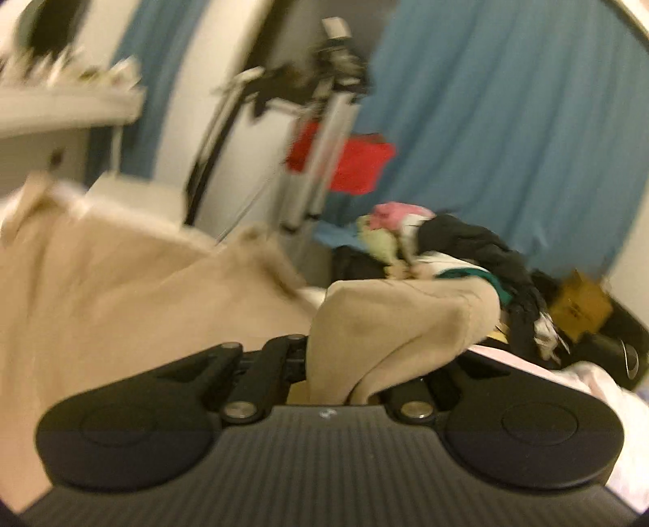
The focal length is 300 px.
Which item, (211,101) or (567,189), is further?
(211,101)

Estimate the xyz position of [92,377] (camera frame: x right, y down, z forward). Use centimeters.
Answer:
(-16.4, 8.5, 14.8)

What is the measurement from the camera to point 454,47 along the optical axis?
1.018 meters

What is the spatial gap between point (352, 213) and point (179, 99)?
3.952ft

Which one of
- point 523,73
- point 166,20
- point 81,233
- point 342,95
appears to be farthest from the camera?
point 166,20

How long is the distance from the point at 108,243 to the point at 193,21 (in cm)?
169.3

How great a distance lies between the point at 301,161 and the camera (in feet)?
3.065

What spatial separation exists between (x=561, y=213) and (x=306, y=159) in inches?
44.19

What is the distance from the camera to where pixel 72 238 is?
0.226 metres

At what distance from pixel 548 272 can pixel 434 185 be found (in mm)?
701

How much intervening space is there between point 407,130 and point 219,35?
1181mm

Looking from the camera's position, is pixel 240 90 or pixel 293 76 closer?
pixel 240 90

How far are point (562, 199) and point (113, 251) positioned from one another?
1.499 metres

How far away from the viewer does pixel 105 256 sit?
239 millimetres

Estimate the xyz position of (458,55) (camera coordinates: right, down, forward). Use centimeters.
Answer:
(56.5, -87.5, 102.6)

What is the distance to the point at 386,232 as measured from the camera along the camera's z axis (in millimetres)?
1108

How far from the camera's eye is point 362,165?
949 millimetres

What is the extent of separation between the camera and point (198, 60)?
4.391ft

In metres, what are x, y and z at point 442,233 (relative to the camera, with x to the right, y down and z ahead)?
(0.365, -0.069, 0.927)

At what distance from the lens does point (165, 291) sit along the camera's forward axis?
0.808ft

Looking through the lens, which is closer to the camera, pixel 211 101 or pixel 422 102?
pixel 422 102

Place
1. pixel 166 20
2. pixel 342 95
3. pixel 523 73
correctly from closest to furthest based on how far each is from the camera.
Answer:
pixel 342 95
pixel 523 73
pixel 166 20

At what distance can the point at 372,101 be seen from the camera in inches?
45.97
